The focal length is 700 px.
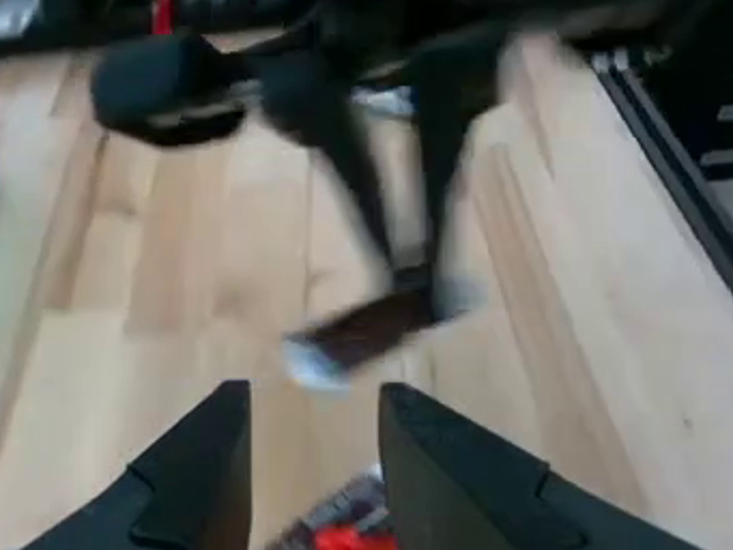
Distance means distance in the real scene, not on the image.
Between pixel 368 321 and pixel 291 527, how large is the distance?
0.280ft

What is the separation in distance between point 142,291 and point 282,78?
16.2cm

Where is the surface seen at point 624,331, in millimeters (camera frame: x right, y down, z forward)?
(107, 24, 316)

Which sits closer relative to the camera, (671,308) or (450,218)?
(450,218)

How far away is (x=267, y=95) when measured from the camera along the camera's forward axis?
0.219m

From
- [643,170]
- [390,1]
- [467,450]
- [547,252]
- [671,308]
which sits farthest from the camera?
[643,170]

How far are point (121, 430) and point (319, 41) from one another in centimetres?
17.4

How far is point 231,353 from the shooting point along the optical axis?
308 millimetres

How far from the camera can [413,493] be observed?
8.9cm

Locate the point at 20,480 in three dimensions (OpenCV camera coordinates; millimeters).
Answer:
(-140, 83, 262)

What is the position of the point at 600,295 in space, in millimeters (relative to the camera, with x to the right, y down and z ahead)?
(102, 9, 331)

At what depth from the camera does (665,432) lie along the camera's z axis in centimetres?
28.1

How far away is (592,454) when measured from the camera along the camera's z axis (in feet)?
0.898

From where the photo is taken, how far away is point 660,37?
0.807ft

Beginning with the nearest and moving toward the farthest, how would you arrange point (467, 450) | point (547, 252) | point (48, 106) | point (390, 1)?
point (467, 450) → point (390, 1) → point (547, 252) → point (48, 106)

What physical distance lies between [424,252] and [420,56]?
0.194 feet

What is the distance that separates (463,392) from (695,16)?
15.4 centimetres

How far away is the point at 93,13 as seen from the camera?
20.17 inches

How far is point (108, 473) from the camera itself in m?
0.265

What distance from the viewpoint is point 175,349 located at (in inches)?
12.22

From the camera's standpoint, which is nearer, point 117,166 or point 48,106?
point 117,166

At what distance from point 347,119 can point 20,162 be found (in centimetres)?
29.4

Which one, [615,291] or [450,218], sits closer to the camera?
[450,218]
